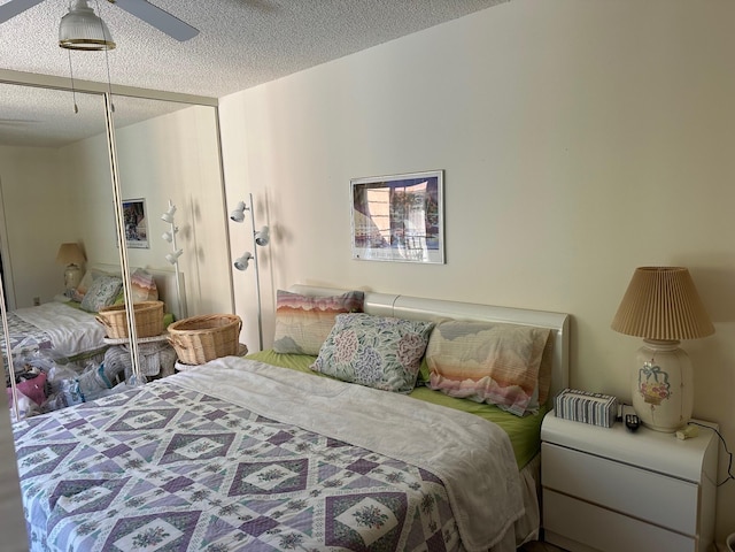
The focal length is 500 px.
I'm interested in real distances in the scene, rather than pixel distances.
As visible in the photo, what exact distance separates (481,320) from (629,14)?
1451 millimetres

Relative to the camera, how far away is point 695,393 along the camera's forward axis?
203cm

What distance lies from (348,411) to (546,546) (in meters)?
1.02

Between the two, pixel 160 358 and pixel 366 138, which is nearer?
pixel 366 138

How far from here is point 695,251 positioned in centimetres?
196

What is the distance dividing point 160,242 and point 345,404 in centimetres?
209

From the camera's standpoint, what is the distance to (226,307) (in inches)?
159

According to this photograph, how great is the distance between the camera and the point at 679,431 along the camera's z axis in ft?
6.14

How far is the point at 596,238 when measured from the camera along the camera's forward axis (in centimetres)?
220

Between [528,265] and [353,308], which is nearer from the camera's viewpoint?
[528,265]

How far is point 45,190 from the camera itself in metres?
3.01

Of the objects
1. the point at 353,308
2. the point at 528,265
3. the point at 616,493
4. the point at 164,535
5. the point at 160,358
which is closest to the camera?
the point at 164,535

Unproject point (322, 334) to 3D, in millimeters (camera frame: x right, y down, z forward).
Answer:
(-266, 340, 2938)

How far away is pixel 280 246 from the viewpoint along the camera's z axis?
3.62 m

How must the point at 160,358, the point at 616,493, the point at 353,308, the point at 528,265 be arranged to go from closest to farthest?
1. the point at 616,493
2. the point at 528,265
3. the point at 353,308
4. the point at 160,358

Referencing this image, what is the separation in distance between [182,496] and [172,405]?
80 cm

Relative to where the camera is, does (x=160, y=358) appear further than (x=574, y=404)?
Yes

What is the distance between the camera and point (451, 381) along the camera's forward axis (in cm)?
236

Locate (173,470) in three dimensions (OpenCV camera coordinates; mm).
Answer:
(-674, 678, 1747)

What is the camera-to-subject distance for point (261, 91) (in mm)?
3568

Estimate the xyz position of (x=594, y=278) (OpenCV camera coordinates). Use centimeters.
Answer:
(101, 1, 223)

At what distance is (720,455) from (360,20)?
2.47m

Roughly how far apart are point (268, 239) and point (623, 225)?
2282 mm
